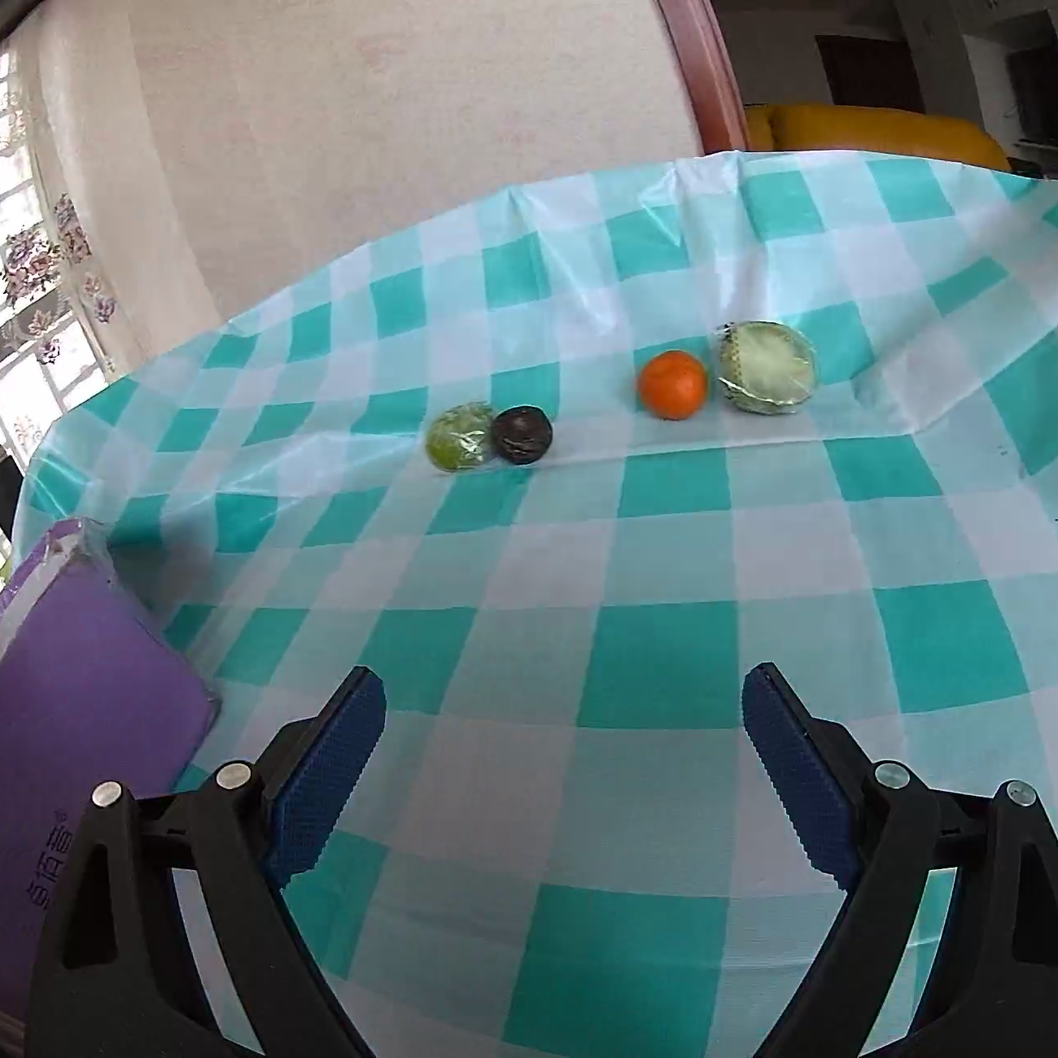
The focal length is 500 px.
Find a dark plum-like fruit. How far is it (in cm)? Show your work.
Location: (522, 437)
Endpoints: (491, 441), (552, 430)
Size in the image = √((552 − 491)² + (441 − 430)²) = 62 px
True size ≈ 3.9 cm
Depth = focal length × true size / size in the image = 500 × 3.9 / 62 = 31.5 cm
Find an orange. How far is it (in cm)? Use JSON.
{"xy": [672, 384], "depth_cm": 28.5}
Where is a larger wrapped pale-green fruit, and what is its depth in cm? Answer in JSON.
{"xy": [767, 369], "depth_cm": 26.6}
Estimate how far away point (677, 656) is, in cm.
18.0
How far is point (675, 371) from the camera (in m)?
0.284
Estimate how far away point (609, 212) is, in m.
0.329
